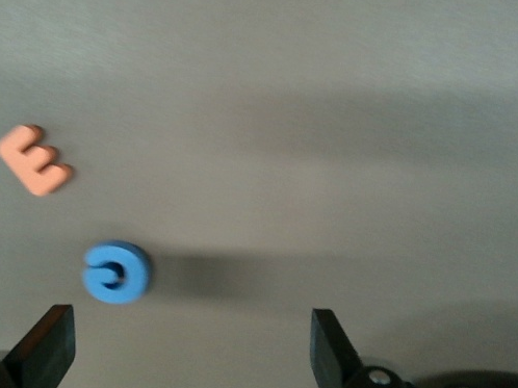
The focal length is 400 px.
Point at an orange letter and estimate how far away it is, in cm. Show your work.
Location: (34, 160)
Edge pixels: (11, 131), (56, 188)
Size in the image = √((56 - 11)² + (188 - 131)²) = 73 px
True size ≈ 3.4 cm
Distance = focal length · true size / size in the image = 400 · 3.4 / 73 = 18.6 cm
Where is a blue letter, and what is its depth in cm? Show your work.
Location: (117, 272)
Edge pixels: (83, 273), (151, 273)
Size in the image = 151 - 83 = 68 px
True size ≈ 3.4 cm
Distance = focal length · true size / size in the image = 400 · 3.4 / 68 = 20.0 cm
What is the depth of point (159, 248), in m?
0.207
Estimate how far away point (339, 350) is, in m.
0.119
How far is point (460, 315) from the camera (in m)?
0.205
